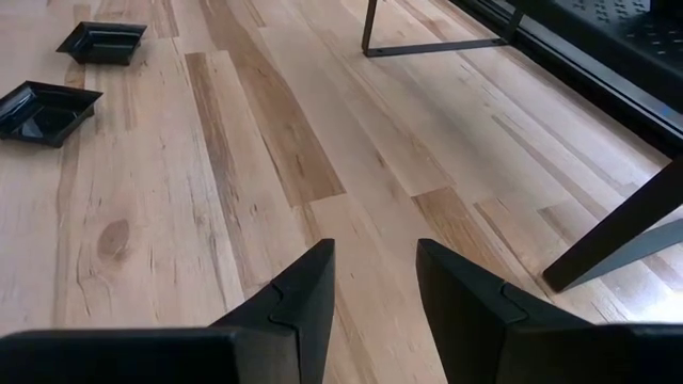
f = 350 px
When the point at (50, 124) and the point at (220, 51) are compared by distance to the camera, the closer is the point at (50, 124).
Between the point at (399, 312) and the point at (267, 85), the more distant from the lens is the point at (267, 85).
The photo places the point at (9, 323) at a depth of 174 mm.
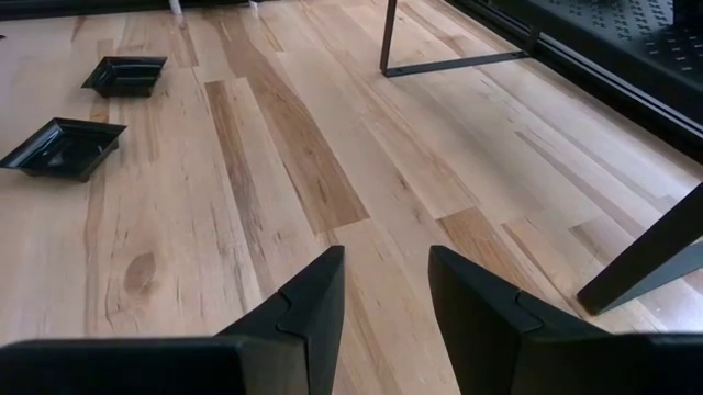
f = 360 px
When the point at (330, 72) and the point at (660, 74) are compared by distance to the camera, the closer is the point at (660, 74).
Between the point at (279, 75) and the point at (121, 169), the more distant from the lens is the point at (279, 75).
The photo places the point at (673, 38) at a depth of 175 mm.
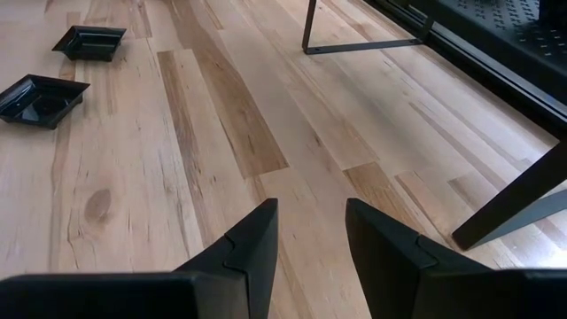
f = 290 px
When the point at (370, 116) and the point at (190, 143) are compared by distance to the camera, the closer is the point at (190, 143).
Between the point at (76, 37) and the point at (331, 258), the more distant from the lens is the point at (76, 37).
The photo places the point at (50, 226) at a depth of 197 mm.
